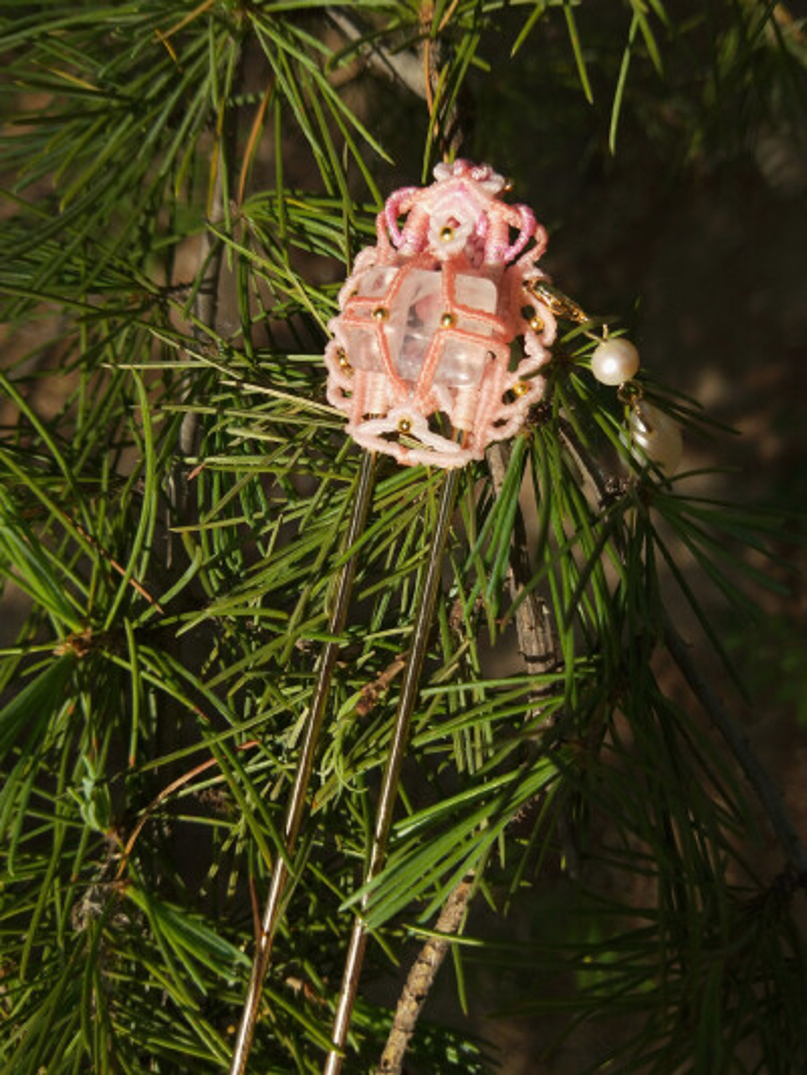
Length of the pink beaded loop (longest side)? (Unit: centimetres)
4.2 cm
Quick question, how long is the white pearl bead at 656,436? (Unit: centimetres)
1.0 cm
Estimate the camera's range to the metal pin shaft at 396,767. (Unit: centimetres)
22.6 cm
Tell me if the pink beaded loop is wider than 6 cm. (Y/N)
N
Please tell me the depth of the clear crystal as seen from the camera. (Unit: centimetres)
21.5 cm
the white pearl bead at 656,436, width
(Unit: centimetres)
0.6 cm
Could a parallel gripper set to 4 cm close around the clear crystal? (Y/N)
Y
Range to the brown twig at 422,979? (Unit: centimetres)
23.2 cm
